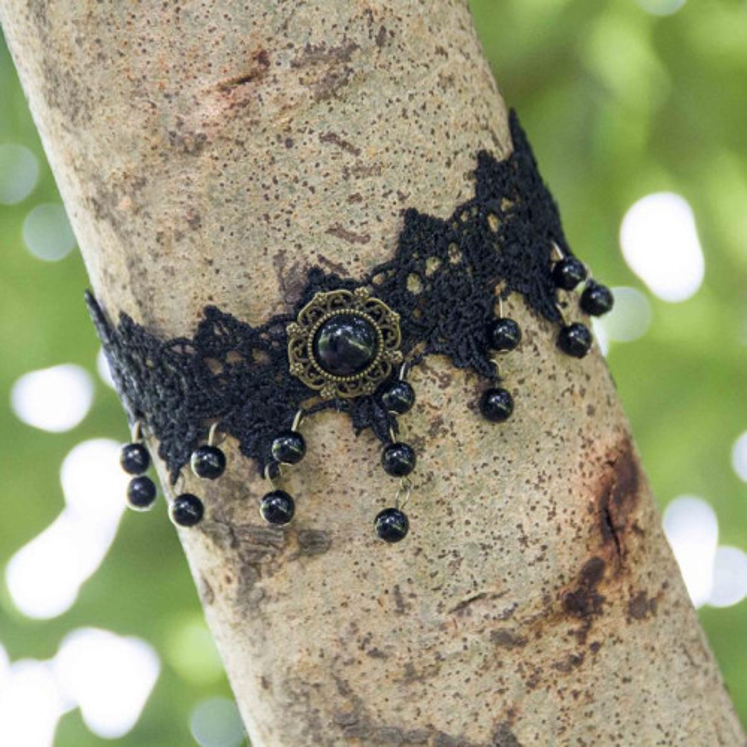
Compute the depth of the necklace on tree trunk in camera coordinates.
0.361 m
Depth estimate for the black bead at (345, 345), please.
0.362 m
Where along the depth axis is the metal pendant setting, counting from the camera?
0.360 m
